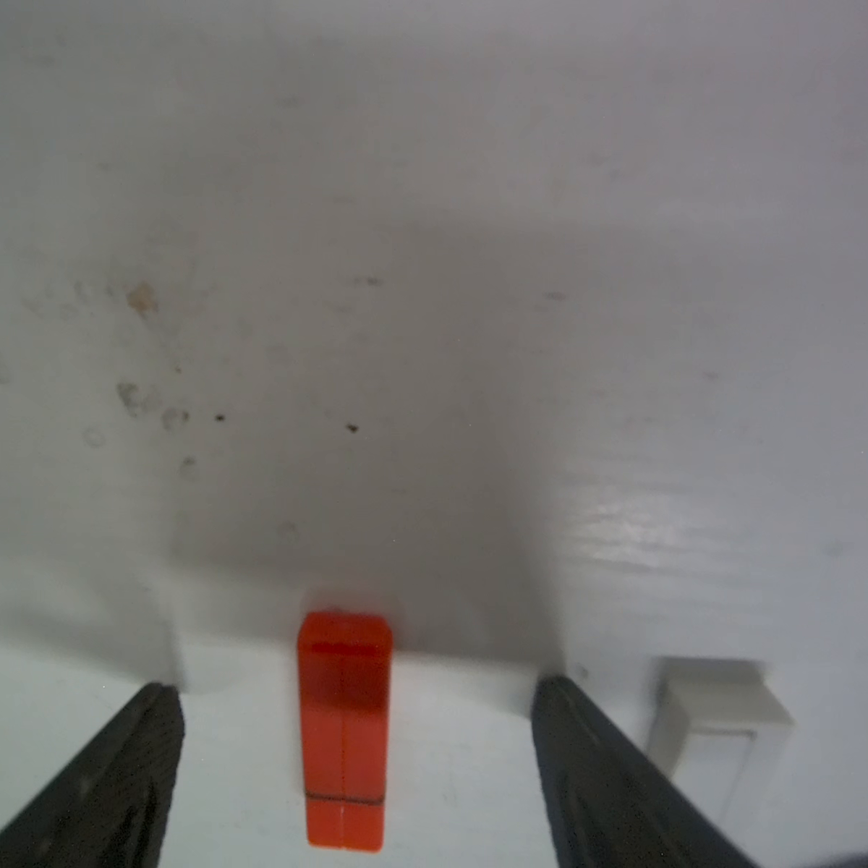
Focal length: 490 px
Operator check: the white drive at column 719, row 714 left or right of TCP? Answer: Hmm, right.
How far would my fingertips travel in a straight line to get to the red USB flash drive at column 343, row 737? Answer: Something like 0.3 inches.
